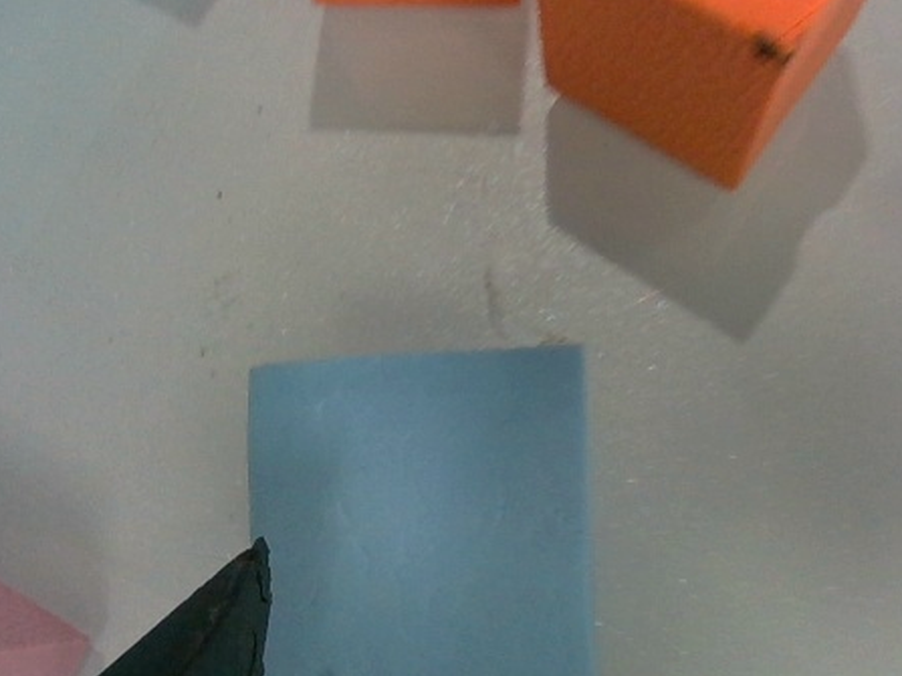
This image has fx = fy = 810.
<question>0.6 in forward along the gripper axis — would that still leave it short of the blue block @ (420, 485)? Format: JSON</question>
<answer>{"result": true}</answer>
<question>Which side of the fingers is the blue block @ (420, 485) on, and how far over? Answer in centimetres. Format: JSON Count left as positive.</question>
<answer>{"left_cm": 2.2}</answer>
